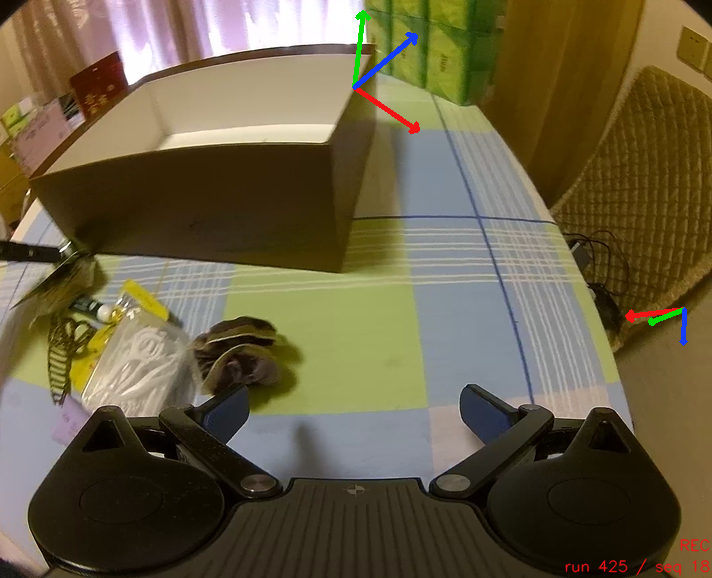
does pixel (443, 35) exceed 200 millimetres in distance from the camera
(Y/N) Y
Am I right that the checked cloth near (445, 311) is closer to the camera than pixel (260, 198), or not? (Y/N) N
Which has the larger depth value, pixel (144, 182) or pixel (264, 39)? pixel (264, 39)
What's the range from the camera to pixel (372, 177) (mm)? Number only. 328
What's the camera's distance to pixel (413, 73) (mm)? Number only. 456
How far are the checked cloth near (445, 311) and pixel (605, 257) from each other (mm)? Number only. 629
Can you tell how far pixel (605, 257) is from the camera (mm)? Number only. 597
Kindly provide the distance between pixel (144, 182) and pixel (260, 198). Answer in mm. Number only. 97
